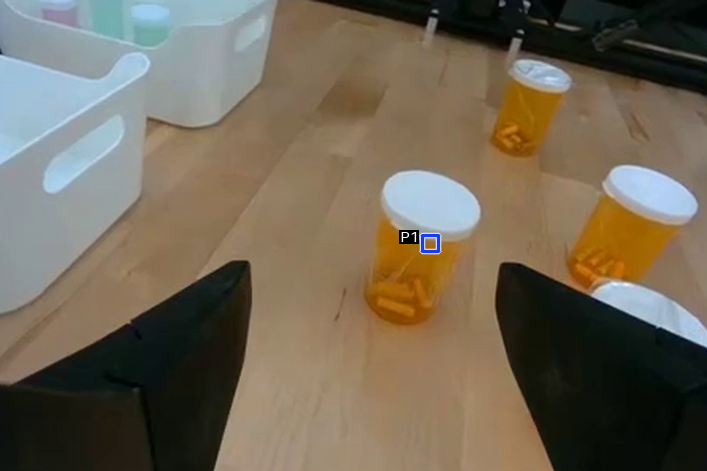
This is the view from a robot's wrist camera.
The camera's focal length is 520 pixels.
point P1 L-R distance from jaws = right: 4 cm
